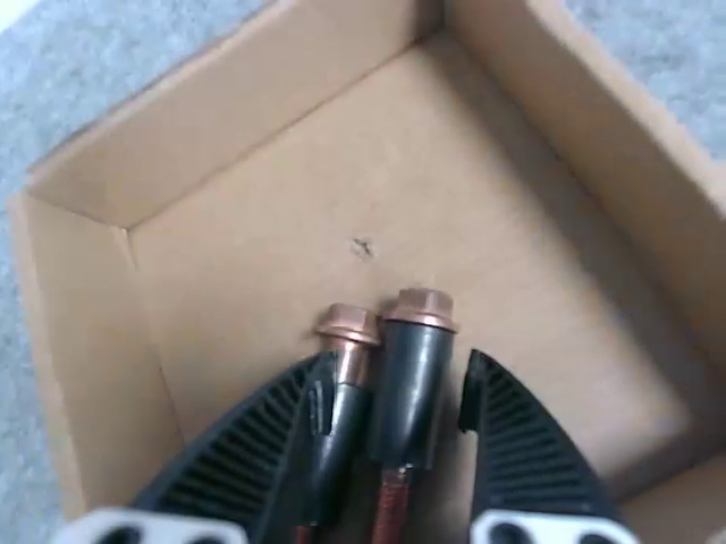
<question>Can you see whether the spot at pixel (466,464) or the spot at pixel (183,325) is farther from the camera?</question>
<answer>In this photo, of the spot at pixel (466,464) and the spot at pixel (183,325), the more distant one is the spot at pixel (183,325).</answer>
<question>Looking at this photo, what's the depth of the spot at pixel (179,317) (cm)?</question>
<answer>Along the camera's viewing axis, the spot at pixel (179,317) is 17.0 centimetres out.</answer>
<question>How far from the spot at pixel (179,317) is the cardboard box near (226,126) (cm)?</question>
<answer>The distance separating the cardboard box near (226,126) and the spot at pixel (179,317) is roughly 6.5 centimetres.</answer>
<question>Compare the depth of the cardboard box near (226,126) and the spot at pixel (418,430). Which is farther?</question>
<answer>Between the cardboard box near (226,126) and the spot at pixel (418,430), the greater distance from the camera belongs to the cardboard box near (226,126).</answer>
